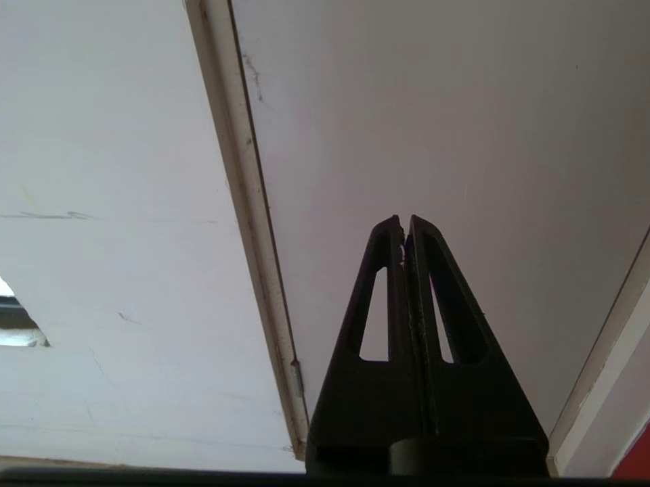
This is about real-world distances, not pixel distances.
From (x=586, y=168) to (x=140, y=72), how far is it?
1.723ft

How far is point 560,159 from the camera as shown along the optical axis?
503mm

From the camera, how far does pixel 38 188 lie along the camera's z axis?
2.051ft

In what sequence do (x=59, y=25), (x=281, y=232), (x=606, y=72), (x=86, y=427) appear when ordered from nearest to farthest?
(x=606, y=72) → (x=59, y=25) → (x=281, y=232) → (x=86, y=427)

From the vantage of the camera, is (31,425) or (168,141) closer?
(168,141)

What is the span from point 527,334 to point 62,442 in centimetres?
112.3

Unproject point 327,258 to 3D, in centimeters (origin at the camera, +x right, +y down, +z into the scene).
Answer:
(0.6, 2.2, 65.9)

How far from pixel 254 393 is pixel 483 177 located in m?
0.600

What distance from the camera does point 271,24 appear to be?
0.471 metres

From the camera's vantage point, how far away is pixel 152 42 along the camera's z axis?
1.560 feet

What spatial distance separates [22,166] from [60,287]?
227mm

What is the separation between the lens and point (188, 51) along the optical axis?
0.474m

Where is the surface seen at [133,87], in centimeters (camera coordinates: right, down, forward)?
(-21.2, -17.4, 51.0)

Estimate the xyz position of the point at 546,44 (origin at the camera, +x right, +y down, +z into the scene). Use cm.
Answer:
(23.0, -20.6, 43.3)

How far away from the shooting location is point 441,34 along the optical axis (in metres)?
0.446

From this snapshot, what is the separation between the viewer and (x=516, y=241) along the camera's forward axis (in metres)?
0.585

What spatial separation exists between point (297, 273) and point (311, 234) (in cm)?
8.2

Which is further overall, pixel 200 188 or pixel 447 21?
pixel 200 188

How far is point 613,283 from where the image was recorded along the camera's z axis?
0.602 m

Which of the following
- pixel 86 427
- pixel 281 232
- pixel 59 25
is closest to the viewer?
pixel 59 25

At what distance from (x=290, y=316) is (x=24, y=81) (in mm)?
473

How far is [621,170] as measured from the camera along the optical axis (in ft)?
1.633

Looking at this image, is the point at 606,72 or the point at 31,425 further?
the point at 31,425
